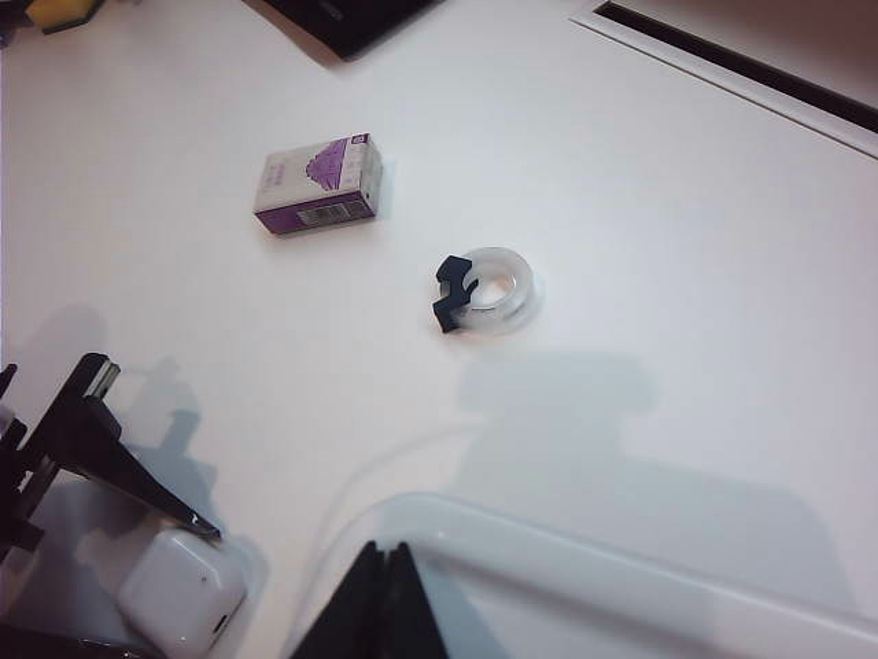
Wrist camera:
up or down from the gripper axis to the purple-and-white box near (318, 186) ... down
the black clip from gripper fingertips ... 9in
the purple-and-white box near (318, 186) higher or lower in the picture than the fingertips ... higher
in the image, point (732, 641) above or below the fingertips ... below
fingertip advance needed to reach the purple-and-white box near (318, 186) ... 12in
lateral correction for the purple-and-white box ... left
